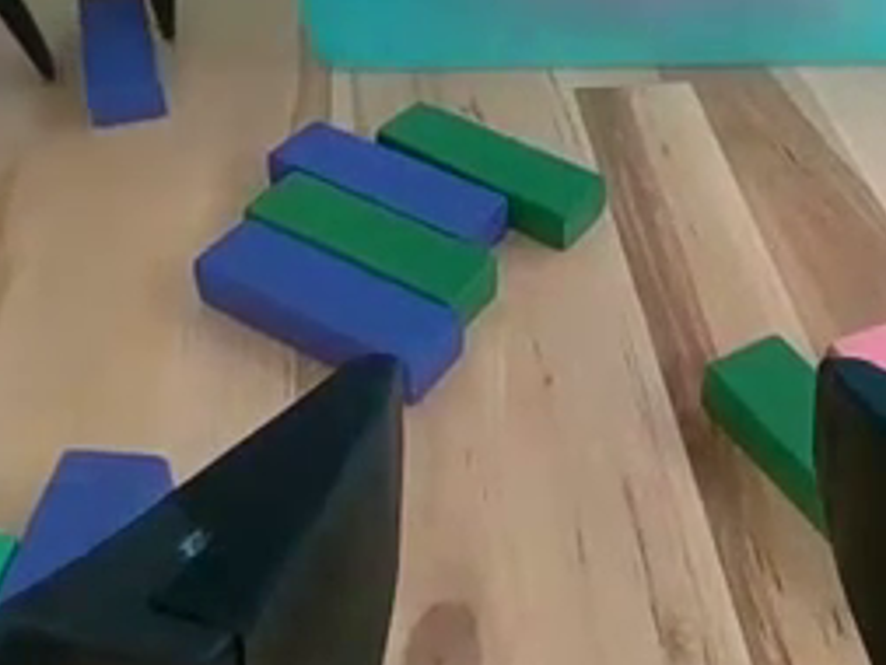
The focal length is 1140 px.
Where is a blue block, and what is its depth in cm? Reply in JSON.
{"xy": [278, 281], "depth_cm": 31.3}
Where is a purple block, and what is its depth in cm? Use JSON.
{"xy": [443, 201], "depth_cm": 34.2}
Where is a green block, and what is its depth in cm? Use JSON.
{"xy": [551, 190], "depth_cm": 34.9}
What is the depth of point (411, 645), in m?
0.24
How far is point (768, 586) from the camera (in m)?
0.26
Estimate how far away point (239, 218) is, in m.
0.36
